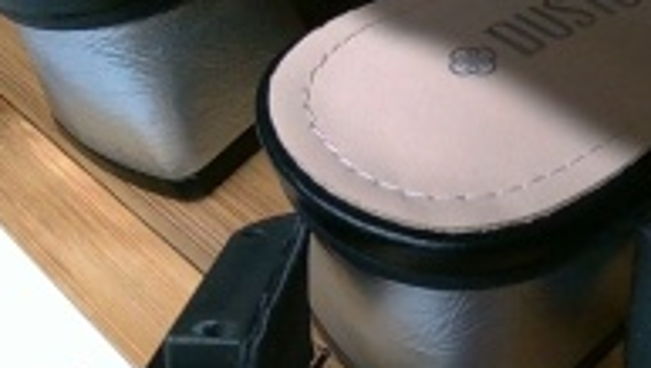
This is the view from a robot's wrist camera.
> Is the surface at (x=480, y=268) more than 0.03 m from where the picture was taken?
Yes.
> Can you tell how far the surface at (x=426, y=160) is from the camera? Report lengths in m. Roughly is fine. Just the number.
0.09
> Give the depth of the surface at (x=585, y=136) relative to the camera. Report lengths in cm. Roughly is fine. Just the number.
9
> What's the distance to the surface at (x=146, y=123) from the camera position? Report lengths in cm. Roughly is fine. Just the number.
16
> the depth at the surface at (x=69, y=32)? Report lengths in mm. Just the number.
147
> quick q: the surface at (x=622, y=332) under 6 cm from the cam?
No.
